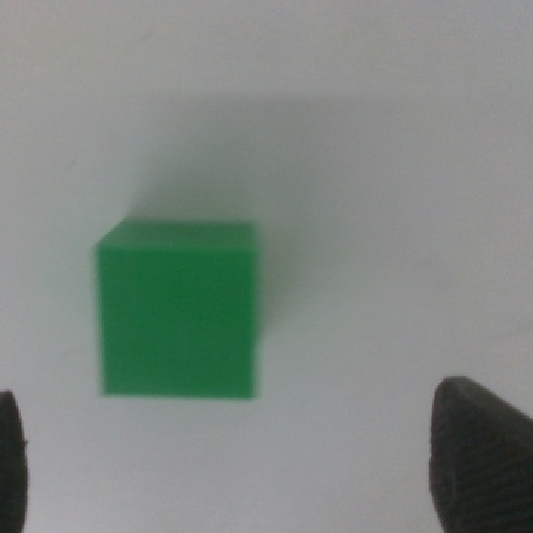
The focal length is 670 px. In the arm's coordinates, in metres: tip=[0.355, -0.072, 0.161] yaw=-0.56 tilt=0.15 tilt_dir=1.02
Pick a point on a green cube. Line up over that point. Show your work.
Green cube: at (179, 310)
Where the gripper would land: (225, 310)
Error right in the image ≈ -0.014 m
Error up in the image ≈ 0.000 m
Image right, in the arm's axes = (cos(yaw), sin(yaw)) = (cos(-0.56), sin(-0.56)) = (0.847, -0.531)
Image up, in the arm's axes = (-sin(yaw), cos(yaw)) = (0.531, 0.847)
Move = error right × image right + error up × image up = -0.014 × (0.847, -0.531) + 0.000 × (0.531, 0.847) = (-0.012, 0.007) m
Goal = tip + move = (0.355, -0.072) + (-0.012, 0.007) = (0.343, -0.065) m
Distance to move = √((-0.012)² + 0.007²) = 0.014 m
Lined up before moving (within 0.02 m)? 0.014 < 0.02, so yes
